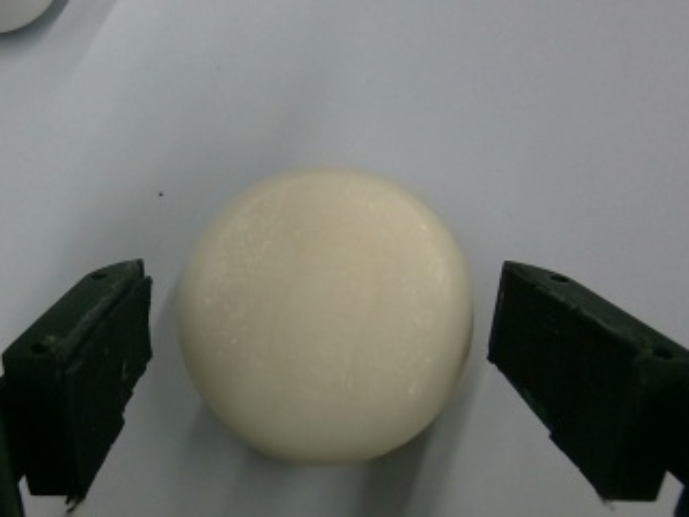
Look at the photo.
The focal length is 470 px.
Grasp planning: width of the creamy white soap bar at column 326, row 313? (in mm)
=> 61mm
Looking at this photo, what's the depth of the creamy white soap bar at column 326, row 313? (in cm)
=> That's 9.5cm.
